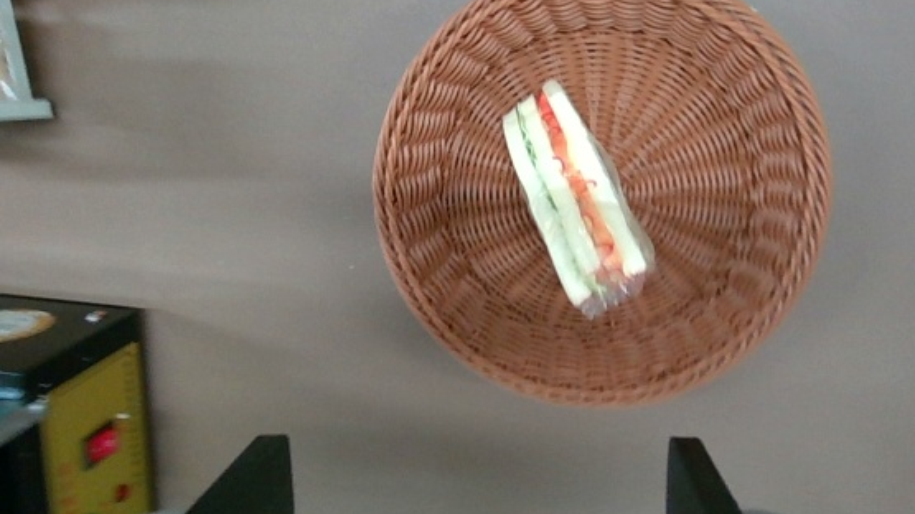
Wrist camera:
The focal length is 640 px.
Looking at the image, are the gripper's fingertips to the left or to the right of the basket at (734, 282)?

left

quick one: in the image, would the basket at (734, 282) go down or up to get to the sandwich?

up

To reach the basket at (734, 282), does the sandwich need to go left or right, judging by the image?

right

